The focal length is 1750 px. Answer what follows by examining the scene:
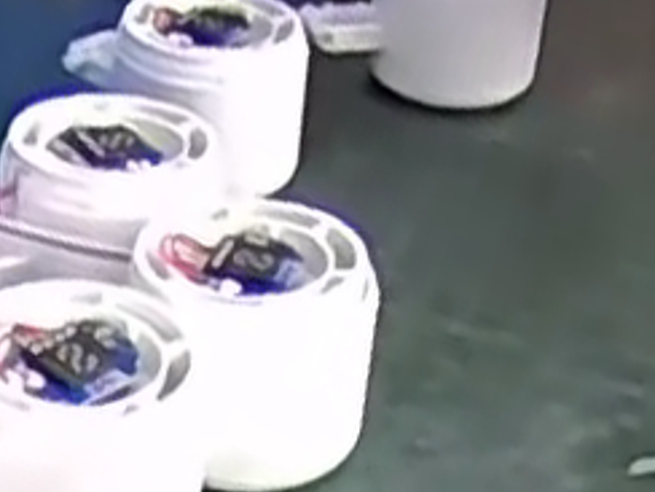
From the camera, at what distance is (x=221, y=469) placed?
1.307 feet

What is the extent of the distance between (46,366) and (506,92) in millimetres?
298

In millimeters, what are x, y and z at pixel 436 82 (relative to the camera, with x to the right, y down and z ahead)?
(37, -57, 618)

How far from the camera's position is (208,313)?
1.259 ft

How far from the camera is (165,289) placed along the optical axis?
0.390m

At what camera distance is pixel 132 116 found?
467 mm

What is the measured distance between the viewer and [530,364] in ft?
1.557

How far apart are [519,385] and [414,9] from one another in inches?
7.09

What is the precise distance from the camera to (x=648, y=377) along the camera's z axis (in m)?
0.473

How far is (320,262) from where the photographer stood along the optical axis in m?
0.413

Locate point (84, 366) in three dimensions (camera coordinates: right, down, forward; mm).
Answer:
(-51, 25, 366)

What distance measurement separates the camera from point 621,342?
486mm

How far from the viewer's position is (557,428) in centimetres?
44.8

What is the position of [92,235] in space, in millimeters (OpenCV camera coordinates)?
(-57, -3, 423)
